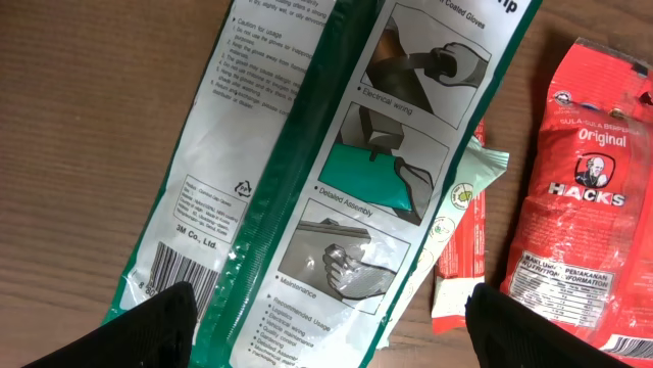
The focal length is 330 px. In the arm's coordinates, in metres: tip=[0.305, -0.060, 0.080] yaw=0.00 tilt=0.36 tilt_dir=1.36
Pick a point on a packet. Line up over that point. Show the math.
Packet: at (337, 184)
Where the gripper would land: (316, 245)
Error right in the picture: about 0.009 m
Error up in the picture: about 0.028 m
Picture right, in the arm's axes = (cos(yaw), sin(yaw)) = (cos(0.00), sin(0.00)) = (1.000, 0.000)
Picture up, in the arm's axes = (-sin(yaw), cos(yaw)) = (0.000, 1.000)
Move = error right * picture right + error up * picture up = 0.009 * (1.000, 0.000) + 0.028 * (0.000, 1.000) = (0.009, 0.028) m
New position = tip + move = (0.305, -0.060) + (0.009, 0.028) = (0.314, -0.032) m
Distance to move = sqrt(0.009^2 + 0.028^2) = 0.029 m
Lined up already (within 0.02 m)? 0.029 >= 0.02, so no
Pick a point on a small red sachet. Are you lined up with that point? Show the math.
Small red sachet: at (459, 276)
Where the gripper would land: (316, 245)
Error right in the picture: about 0.081 m
Error up in the picture: about -0.026 m
Picture right, in the arm's axes = (cos(yaw), sin(yaw)) = (cos(0.00), sin(0.00)) = (1.000, 0.000)
Picture up, in the arm's axes = (-sin(yaw), cos(yaw)) = (0.000, 1.000)
Move = error right * picture right + error up * picture up = 0.081 * (1.000, 0.000) + (-0.026) * (0.000, 1.000) = (0.081, -0.026) m
New position = tip + move = (0.305, -0.060) + (0.081, -0.026) = (0.386, -0.086) m
Distance to move = sqrt(0.081^2 + (-0.026)^2) = 0.085 m
Lined up (within 0.02 m)? 0.085 >= 0.02, so no
